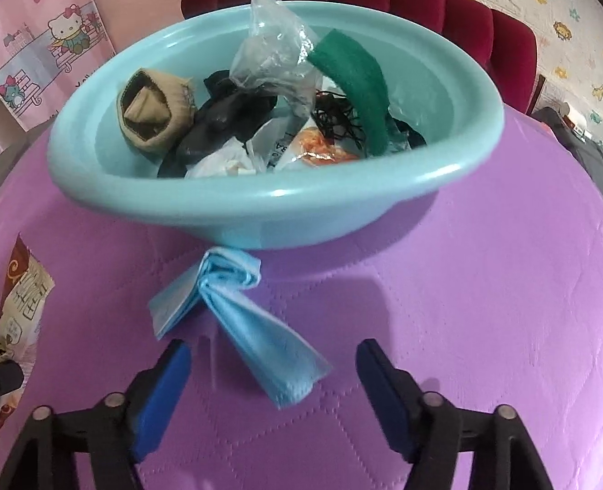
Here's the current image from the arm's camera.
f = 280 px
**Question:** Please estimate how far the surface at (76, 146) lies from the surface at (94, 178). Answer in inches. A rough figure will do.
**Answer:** 3 inches or so.

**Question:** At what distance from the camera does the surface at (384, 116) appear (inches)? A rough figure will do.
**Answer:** I'd say 6 inches.

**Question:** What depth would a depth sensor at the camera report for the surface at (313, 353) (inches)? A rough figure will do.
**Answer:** Its depth is about 5 inches.

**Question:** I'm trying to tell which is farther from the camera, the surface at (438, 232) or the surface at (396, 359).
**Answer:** The surface at (438, 232) is further away.

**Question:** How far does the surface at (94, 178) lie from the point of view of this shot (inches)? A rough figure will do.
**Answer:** 3 inches or so.

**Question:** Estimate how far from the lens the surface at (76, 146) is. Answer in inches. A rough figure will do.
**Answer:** The depth is 4 inches.

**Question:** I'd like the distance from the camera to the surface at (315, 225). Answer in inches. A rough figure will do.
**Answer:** Somewhere near 5 inches.

